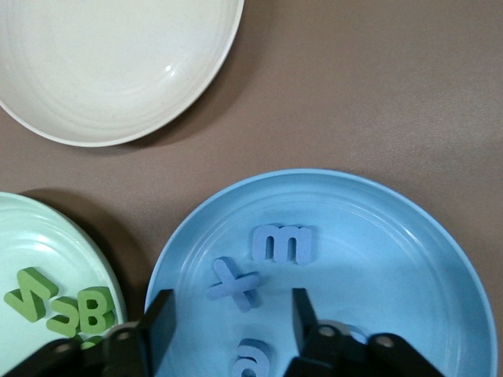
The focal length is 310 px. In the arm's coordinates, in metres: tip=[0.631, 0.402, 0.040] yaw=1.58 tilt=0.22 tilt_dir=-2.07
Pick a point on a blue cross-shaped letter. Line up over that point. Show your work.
Blue cross-shaped letter: at (234, 286)
Where the gripper would land: (246, 281)
Gap right in the image ≈ -0.007 m
Gap up in the image ≈ -0.004 m
Image right, in the arm's axes = (cos(yaw), sin(yaw)) = (cos(1.58), sin(1.58)) = (-0.009, 1.000)
Image up, in the arm's axes = (-sin(yaw), cos(yaw)) = (-1.000, -0.009)
Move = gap right × image right + gap up × image up = -0.007 × (-0.009, 1.000) + (-0.004) × (-1.000, -0.009) = (0.004, -0.007) m
New position = tip + move = (0.631, 0.402) + (0.004, -0.007) = (0.635, 0.395) m
Length of the move = √(0.004² + (-0.007)²) = 0.008 m
Lined up before moving (within 0.02 m)? 0.008 < 0.02, so yes
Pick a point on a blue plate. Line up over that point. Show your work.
Blue plate: at (387, 271)
Where the gripper would land: (246, 281)
Gap right in the image ≈ 0.088 m
Gap up in the image ≈ 0.008 m
Image right, in the arm's axes = (cos(yaw), sin(yaw)) = (cos(1.58), sin(1.58)) = (-0.009, 1.000)
Image up, in the arm's axes = (-sin(yaw), cos(yaw)) = (-1.000, -0.009)
Move = gap right × image right + gap up × image up = 0.088 × (-0.009, 1.000) + 0.008 × (-1.000, -0.009) = (-0.009, 0.088) m
New position = tip + move = (0.631, 0.402) + (-0.009, 0.088) = (0.622, 0.490) m
Length of the move = √((-0.009)² + 0.088²) = 0.088 m
Lined up before moving (within 0.02 m)? 0.088 ≥ 0.02, so no
